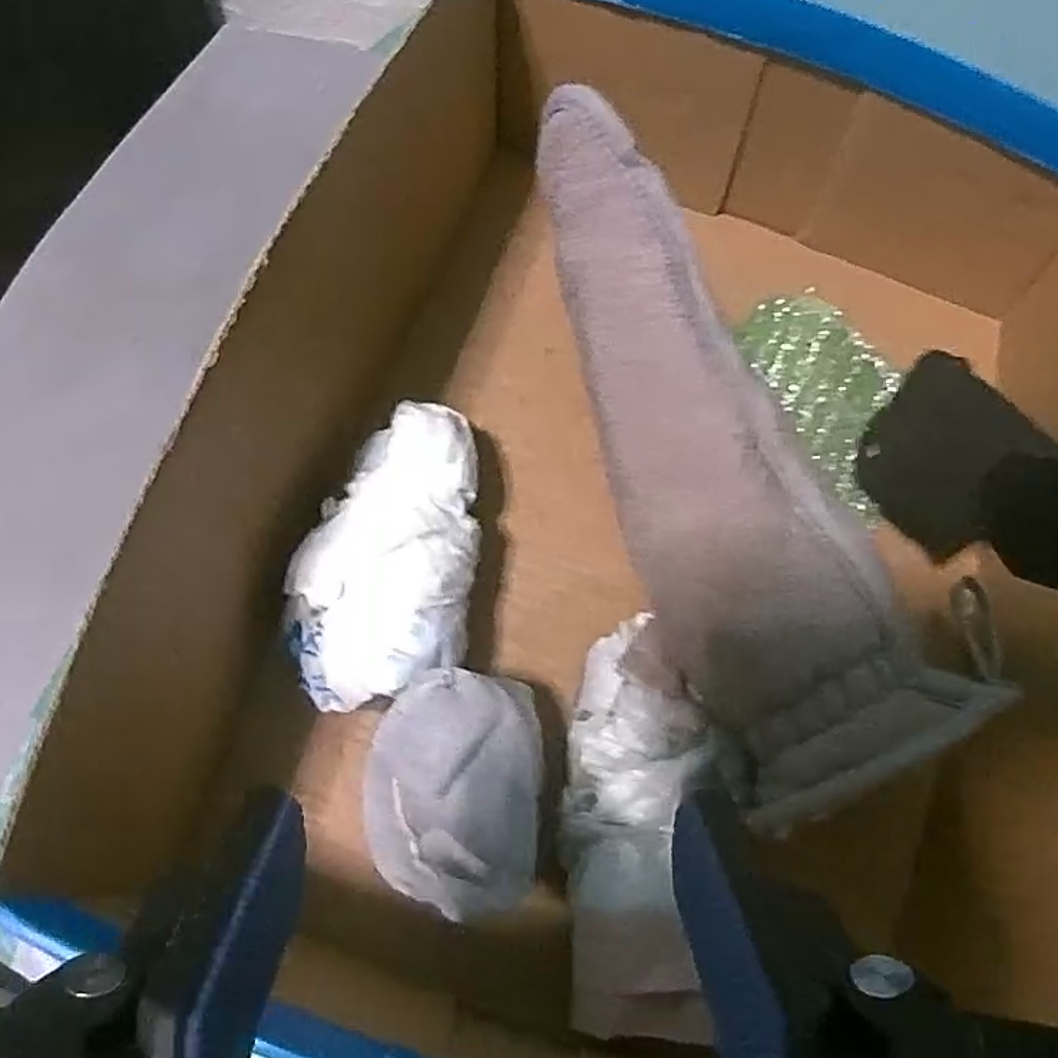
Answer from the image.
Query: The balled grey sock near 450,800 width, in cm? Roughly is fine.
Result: 5
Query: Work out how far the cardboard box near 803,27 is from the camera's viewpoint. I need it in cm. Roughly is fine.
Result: 22
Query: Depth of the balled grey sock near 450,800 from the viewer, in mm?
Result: 207
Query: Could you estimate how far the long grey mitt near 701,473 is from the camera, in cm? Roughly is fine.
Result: 19
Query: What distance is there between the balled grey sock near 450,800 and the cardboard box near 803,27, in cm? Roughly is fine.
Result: 25
